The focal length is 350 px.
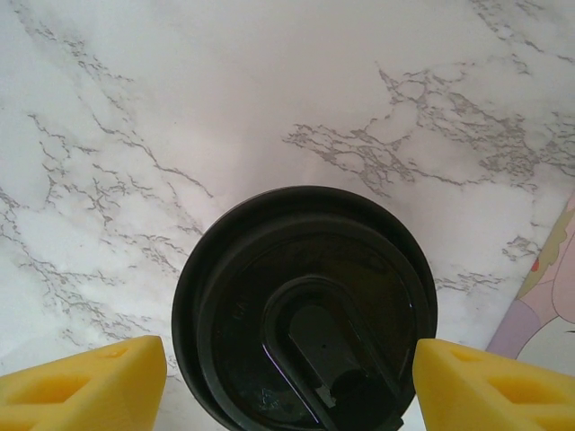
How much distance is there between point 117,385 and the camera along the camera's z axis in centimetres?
7.0

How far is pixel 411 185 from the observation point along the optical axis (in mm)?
171

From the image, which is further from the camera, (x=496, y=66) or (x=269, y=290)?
(x=496, y=66)

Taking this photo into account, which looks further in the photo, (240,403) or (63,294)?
(63,294)

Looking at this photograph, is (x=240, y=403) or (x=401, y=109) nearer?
(x=240, y=403)

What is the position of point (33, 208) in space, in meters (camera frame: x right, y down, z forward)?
(-0.149, -0.006, 0.205)

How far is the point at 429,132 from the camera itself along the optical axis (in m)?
0.169

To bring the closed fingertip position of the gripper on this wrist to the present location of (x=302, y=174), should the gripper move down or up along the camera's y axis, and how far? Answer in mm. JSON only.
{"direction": "up", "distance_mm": 58}

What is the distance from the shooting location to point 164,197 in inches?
7.55

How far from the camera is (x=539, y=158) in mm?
162

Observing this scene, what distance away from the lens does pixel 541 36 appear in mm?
161

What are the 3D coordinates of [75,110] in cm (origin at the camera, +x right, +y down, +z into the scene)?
(-12.1, -6.2, 20.1)

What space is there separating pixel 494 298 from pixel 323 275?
0.336 ft

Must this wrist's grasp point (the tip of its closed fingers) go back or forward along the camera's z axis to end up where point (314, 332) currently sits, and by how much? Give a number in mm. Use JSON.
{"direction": "forward", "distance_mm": 18}

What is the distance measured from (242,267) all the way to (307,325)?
0.028 m

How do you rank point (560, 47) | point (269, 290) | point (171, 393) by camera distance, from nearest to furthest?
1. point (269, 290)
2. point (560, 47)
3. point (171, 393)

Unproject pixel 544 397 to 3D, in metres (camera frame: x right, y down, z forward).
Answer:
(0.049, 0.034, 0.067)

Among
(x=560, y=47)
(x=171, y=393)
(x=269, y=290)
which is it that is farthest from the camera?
(x=171, y=393)

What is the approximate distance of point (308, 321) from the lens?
111mm

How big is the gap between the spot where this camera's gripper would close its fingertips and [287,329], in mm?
19

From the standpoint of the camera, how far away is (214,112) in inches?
7.37

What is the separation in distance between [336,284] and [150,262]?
12.2 cm

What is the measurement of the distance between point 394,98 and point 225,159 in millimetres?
90

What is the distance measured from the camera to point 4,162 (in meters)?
0.209

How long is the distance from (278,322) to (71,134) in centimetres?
17.2

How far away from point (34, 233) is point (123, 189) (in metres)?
0.063

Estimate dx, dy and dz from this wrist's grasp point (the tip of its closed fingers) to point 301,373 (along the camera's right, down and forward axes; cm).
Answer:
(0.4, 1.3, 1.8)
